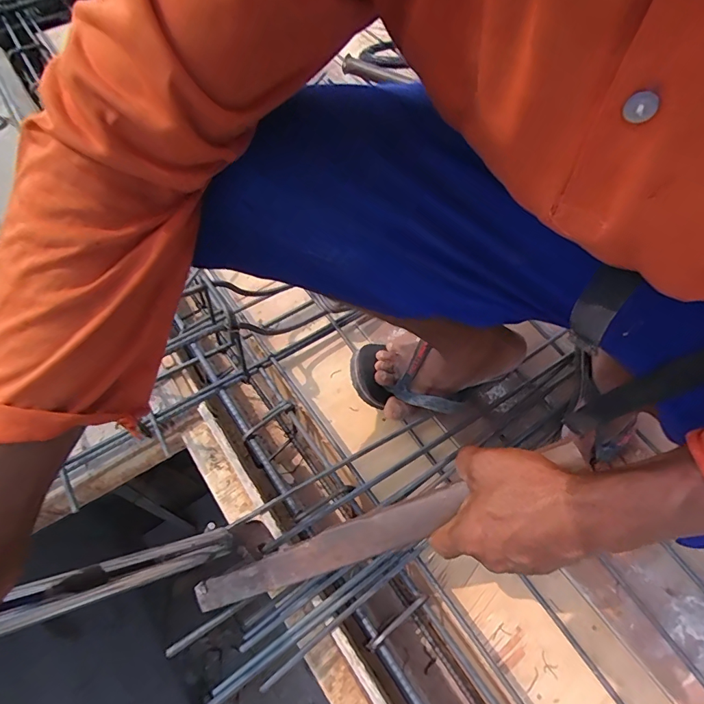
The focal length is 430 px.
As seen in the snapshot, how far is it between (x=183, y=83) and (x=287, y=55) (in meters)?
0.051

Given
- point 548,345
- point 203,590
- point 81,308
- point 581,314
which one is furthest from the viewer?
point 548,345

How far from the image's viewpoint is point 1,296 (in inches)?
8.29

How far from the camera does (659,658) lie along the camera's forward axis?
0.469 m

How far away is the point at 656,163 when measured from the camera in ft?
0.555

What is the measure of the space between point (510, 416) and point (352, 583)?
11.10 inches

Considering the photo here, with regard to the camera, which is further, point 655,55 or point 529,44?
point 529,44

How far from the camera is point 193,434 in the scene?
0.557m

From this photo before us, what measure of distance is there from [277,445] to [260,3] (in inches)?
23.80

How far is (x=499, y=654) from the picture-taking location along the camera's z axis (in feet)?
1.520

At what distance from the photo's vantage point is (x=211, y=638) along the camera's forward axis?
2259mm

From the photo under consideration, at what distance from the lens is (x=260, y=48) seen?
19.0 cm

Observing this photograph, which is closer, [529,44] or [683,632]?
[529,44]

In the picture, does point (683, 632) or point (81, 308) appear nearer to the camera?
point (81, 308)

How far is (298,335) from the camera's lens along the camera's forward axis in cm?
65.2

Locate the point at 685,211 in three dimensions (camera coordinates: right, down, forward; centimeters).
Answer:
(13.8, -5.8, 17.9)

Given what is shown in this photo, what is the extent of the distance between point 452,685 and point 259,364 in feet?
1.593

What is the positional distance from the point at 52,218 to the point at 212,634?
264.6cm

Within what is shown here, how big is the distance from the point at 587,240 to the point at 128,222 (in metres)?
0.235

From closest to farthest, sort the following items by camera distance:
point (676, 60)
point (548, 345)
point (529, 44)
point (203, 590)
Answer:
point (676, 60) < point (529, 44) < point (203, 590) < point (548, 345)

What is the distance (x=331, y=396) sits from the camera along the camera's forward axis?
603mm

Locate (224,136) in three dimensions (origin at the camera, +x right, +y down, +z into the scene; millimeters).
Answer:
(-65, -109, 220)

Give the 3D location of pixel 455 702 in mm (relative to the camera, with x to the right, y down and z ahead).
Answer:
(131, 444, 547)
